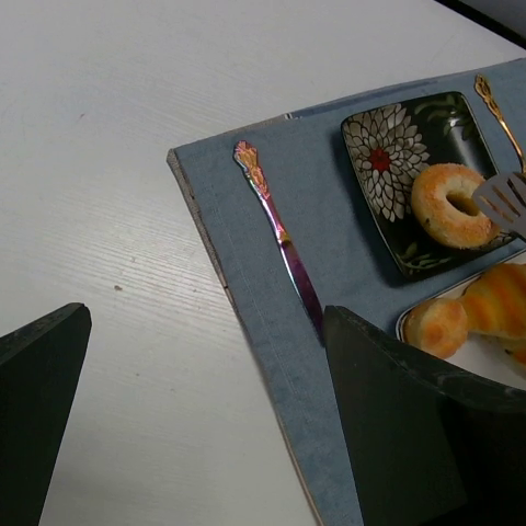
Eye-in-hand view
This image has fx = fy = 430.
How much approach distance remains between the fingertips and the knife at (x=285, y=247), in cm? 21.3 cm.
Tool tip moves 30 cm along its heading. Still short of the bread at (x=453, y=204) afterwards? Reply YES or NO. NO.
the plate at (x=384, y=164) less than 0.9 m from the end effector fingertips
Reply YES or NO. YES.
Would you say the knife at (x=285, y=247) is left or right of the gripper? Right.
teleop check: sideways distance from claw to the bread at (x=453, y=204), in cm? Right 25.2 cm.
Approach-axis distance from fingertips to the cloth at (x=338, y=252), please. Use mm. 220 mm.
